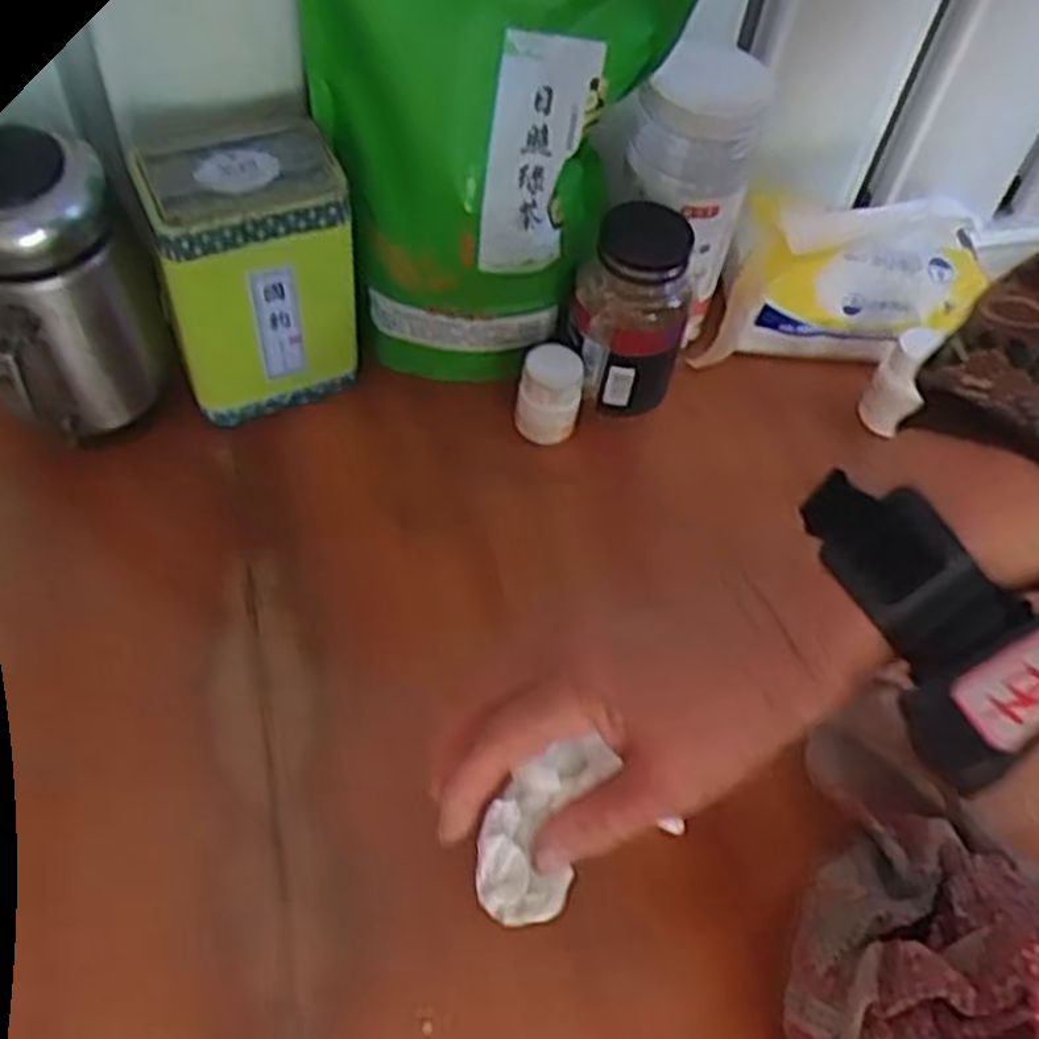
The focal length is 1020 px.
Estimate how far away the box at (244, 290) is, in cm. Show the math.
Opposite edges: (223, 126), (301, 403)
Physical size ~ 14.7 cm
Size in pixels = sqrt((301 - 223)**2 + (403 - 126)**2) = 288 px
Depth = focal length * physical size / size in pixels = 1020 * 14.7 / 288 = 52.1 cm
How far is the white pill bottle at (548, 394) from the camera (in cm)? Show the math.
Opposite edges: (558, 342), (538, 445)
Physical size ~ 5.8 cm
Size in pixels = sqrt((558 - 538)**2 + (445 - 342)**2) = 105 px
Depth = focal length * physical size / size in pixels = 1020 * 5.8 / 105 = 56.3 cm
